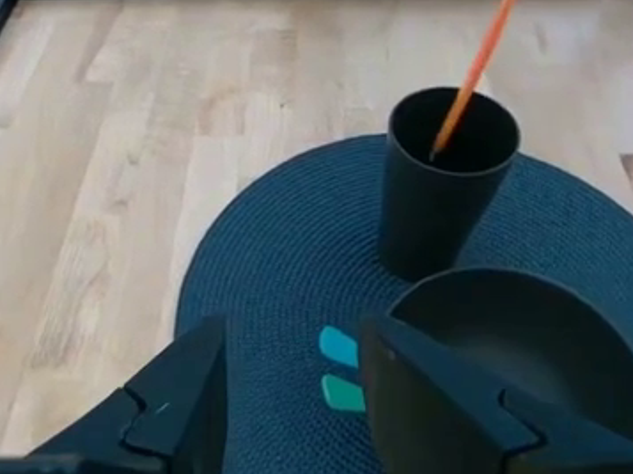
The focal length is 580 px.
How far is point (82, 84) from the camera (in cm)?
60.6
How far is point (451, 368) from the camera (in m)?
0.08
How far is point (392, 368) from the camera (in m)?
0.09
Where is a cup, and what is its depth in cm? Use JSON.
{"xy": [440, 189], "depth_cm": 33.5}
